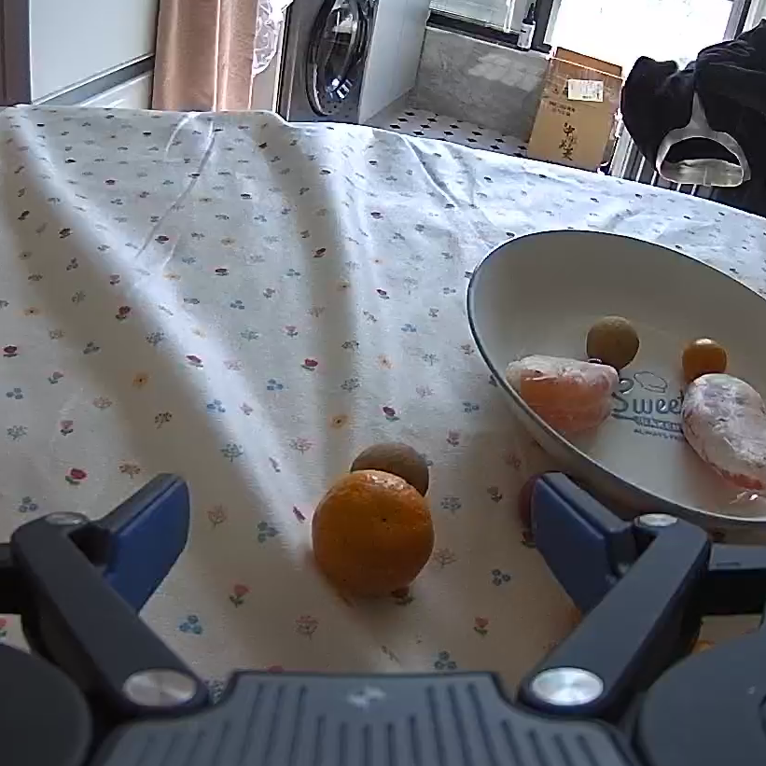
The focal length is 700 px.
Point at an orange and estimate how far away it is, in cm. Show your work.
Position in the image: (373, 524)
Edges: (372, 470), (372, 595)
Span in the image = 595 - 470 = 125 px
True span ≈ 3.9 cm
Distance = focal length · true span / span in the image = 700 · 3.9 / 125 = 21.8 cm
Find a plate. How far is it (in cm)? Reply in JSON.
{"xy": [539, 289], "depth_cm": 34.1}
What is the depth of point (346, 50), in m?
1.930
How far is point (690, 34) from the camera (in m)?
2.411
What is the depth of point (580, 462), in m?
0.233
